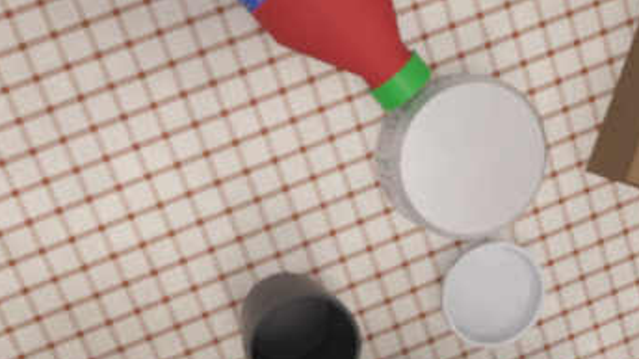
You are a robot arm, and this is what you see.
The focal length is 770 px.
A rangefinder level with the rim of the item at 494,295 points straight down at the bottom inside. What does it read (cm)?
1

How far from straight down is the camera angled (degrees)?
14

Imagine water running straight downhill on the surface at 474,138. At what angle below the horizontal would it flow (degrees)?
0

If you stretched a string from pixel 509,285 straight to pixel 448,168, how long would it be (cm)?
9

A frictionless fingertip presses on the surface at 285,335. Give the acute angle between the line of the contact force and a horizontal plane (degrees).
90

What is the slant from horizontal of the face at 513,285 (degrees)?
0

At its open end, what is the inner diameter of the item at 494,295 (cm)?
6

